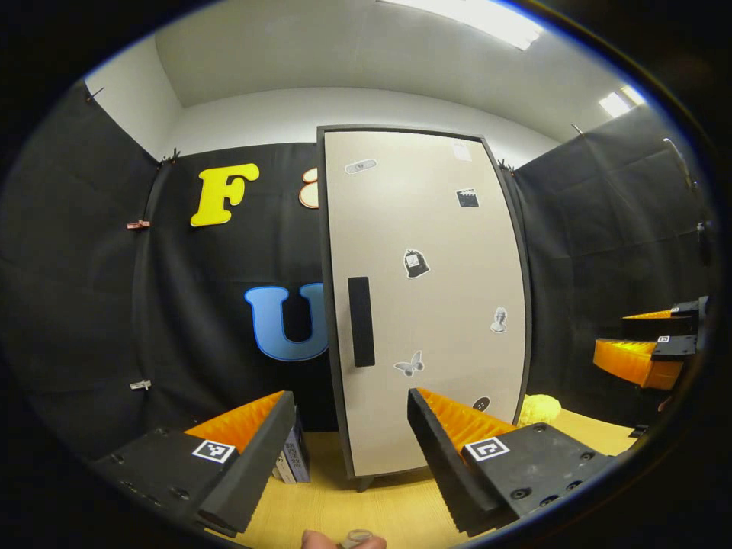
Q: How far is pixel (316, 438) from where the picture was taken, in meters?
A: 0.688 meters
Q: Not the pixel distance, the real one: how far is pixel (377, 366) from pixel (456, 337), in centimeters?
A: 14.2 centimeters
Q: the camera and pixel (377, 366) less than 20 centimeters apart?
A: No
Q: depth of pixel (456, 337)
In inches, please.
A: 14.8 inches
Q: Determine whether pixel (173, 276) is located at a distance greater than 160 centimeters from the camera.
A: No
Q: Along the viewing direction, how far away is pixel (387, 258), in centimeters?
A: 38.9 centimeters
